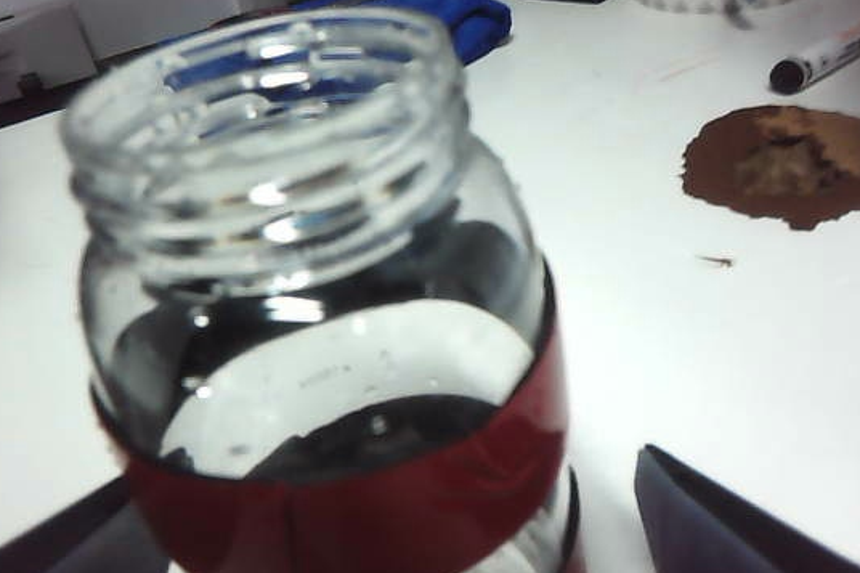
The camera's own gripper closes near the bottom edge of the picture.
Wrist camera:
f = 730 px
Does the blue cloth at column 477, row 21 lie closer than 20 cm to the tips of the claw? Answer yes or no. no
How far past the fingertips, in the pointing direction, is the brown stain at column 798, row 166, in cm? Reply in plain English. Projected onto the approach axis, the distance from the fingertips to the brown stain at column 798, row 166 comes to 21.1 cm.
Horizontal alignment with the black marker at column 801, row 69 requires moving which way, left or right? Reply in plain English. To reach the black marker at column 801, row 69, the hand has to go right.
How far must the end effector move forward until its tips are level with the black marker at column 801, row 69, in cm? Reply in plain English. The approach-axis offset between the TCP and the black marker at column 801, row 69 is 28.1 cm.
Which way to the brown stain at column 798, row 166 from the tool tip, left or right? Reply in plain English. From the hand's current position, the brown stain at column 798, row 166 is to the right.
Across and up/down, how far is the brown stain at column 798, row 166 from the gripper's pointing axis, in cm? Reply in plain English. To line the gripper up with the brown stain at column 798, row 166 in its own frame, it should move 16.4 cm right and 3.4 cm down.
